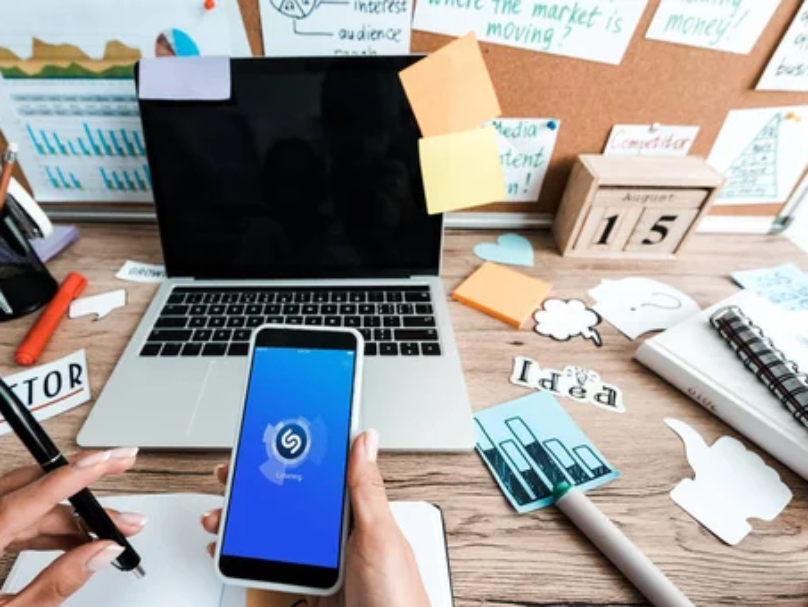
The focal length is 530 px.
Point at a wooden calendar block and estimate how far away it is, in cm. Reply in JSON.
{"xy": [634, 206], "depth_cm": 45.4}
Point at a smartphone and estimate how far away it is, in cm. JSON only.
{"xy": [291, 461], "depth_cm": 29.7}
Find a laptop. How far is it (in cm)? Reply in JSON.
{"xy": [289, 254], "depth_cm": 44.6}
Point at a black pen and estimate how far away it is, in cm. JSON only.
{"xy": [54, 463], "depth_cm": 27.0}
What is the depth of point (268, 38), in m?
0.442
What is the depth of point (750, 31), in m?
0.422
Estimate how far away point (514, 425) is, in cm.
35.0
